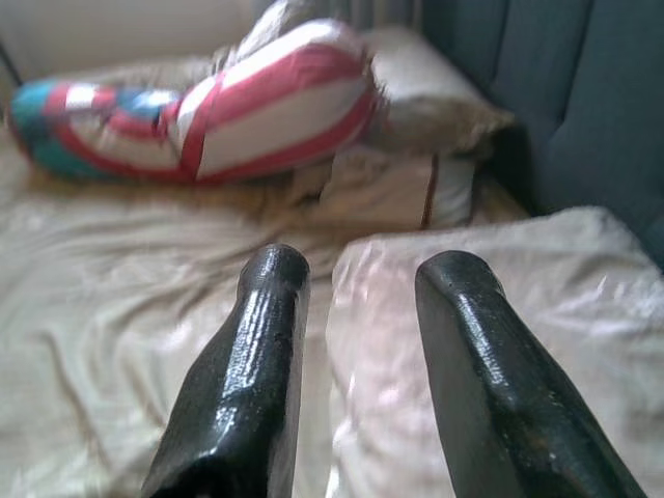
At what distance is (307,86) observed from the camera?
66.9 centimetres

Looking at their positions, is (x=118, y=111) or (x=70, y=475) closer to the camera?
(x=70, y=475)

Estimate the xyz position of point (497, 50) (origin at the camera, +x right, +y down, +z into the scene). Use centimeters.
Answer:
(32.5, -40.2, 83.1)

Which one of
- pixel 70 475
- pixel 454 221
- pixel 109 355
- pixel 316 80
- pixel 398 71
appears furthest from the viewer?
pixel 398 71

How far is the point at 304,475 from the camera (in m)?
0.425

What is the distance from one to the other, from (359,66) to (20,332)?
2.179ft

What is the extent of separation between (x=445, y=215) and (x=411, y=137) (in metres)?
0.165

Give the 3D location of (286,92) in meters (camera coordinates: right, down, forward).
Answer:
(-0.082, -0.259, 0.684)

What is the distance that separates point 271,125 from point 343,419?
1.725 ft

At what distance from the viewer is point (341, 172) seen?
30.97 inches

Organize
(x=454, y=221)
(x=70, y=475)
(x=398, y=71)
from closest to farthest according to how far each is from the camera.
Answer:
1. (x=70, y=475)
2. (x=454, y=221)
3. (x=398, y=71)

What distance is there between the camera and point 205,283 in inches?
26.88

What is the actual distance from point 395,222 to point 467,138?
0.216 metres

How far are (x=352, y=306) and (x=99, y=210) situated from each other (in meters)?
0.644

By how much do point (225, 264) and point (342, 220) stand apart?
229mm

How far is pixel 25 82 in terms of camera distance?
1272 mm

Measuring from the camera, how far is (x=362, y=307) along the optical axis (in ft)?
1.605

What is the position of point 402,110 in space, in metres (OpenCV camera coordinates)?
(0.124, -0.262, 0.780)

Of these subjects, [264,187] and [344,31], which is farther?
[264,187]

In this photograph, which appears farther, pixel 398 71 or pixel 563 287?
pixel 398 71

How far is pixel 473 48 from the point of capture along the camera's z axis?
92.0cm

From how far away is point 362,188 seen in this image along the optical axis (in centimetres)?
79.2

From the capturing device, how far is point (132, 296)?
2.177 ft
